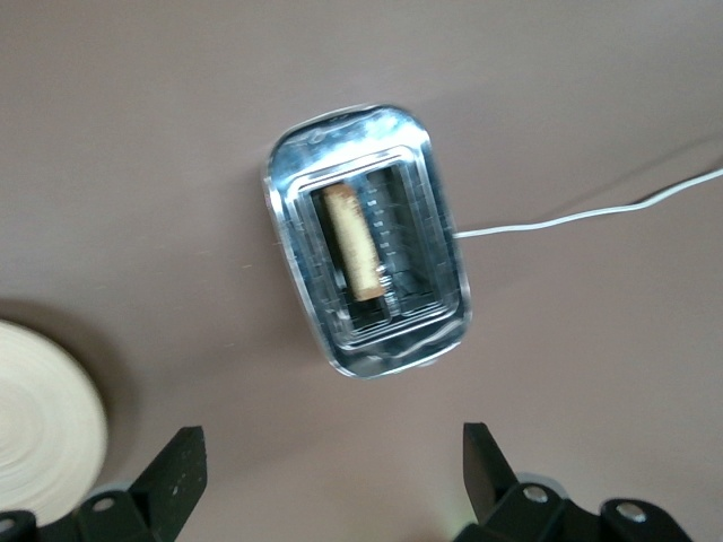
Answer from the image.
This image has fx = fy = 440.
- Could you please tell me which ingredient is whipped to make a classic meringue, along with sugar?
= Egg whites
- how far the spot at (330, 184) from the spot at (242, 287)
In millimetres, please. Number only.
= 245
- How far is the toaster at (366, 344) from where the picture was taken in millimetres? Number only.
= 419
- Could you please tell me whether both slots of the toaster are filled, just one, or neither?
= Just one is filled
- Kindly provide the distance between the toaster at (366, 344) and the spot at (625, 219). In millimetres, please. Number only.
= 458
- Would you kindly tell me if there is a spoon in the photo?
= No, there is no spoon in view.
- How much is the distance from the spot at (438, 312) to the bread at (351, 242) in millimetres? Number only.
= 115
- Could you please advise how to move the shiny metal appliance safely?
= Unplug it, let it cool, hold its sides
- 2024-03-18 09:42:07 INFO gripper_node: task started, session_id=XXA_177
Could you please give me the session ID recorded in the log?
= XXA_177
